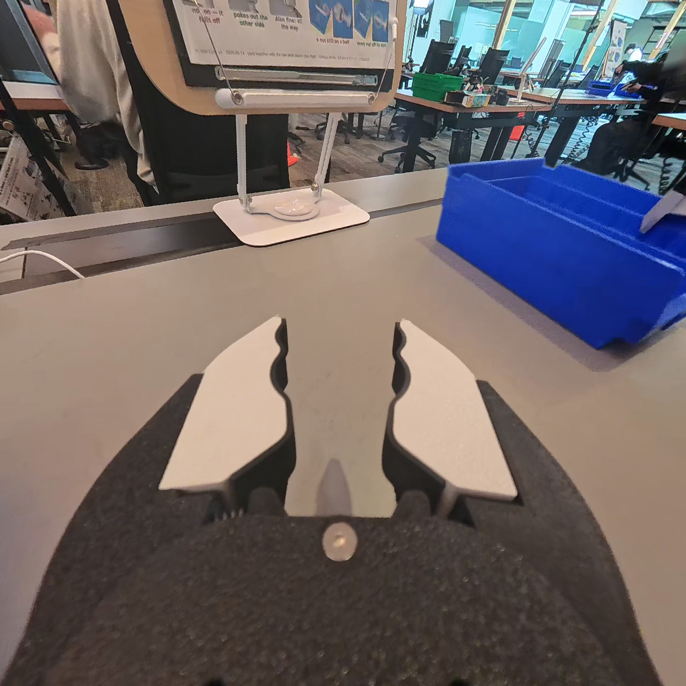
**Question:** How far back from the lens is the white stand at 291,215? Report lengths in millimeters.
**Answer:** Its depth is about 458 millimeters.

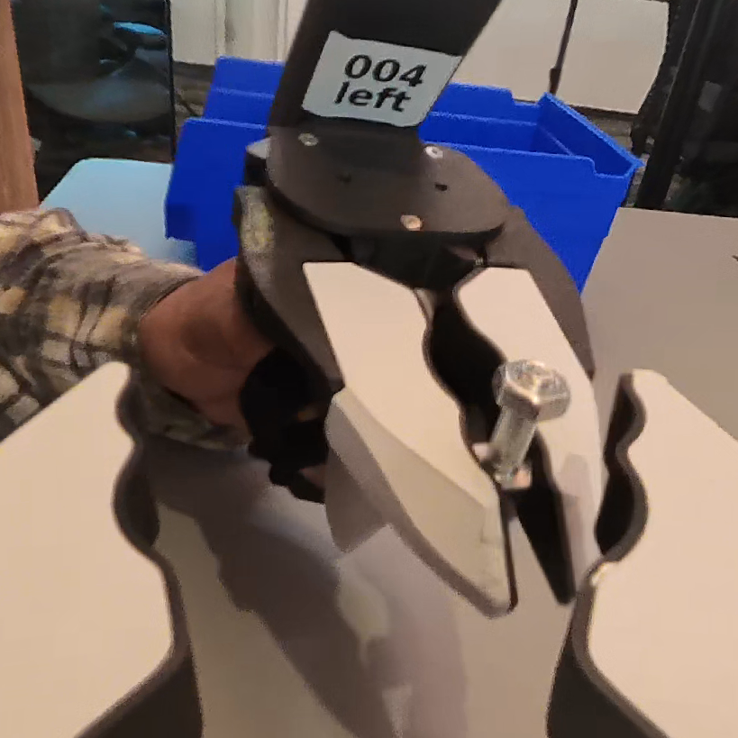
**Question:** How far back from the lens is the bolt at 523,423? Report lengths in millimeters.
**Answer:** Its depth is about 144 millimeters.

